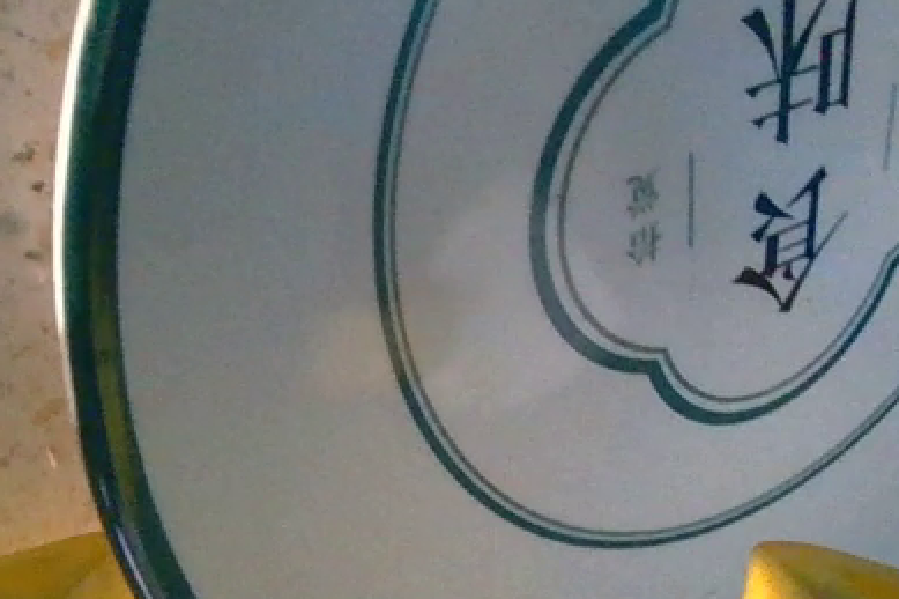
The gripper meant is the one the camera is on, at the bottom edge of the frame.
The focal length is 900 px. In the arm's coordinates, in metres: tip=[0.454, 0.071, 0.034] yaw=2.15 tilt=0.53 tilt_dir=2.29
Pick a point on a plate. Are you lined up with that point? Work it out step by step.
Plate: at (618, 132)
Spot straight below the gripper: (380, 510)
Offset right in the image ≈ 0.031 m
Offset up in the image ≈ 0.040 m
Image right, in the arm's axes = (cos(yaw), sin(yaw)) = (cos(2.15), sin(2.15)) = (-0.547, 0.837)
Image up, in the arm's axes = (-sin(yaw), cos(yaw)) = (-0.837, -0.547)
Move = offset right · image right + offset up · image up = 0.031 · (-0.547, 0.837) + 0.040 · (-0.837, -0.547) = (-0.050, 0.004) m
Goal = tip + move = (0.454, 0.071) + (-0.050, 0.004) = (0.404, 0.075) m
Distance to move = √((-0.050)² + 0.004²) = 0.050 m
Lined up (within 0.02 m)? 0.050 ≥ 0.02, so no
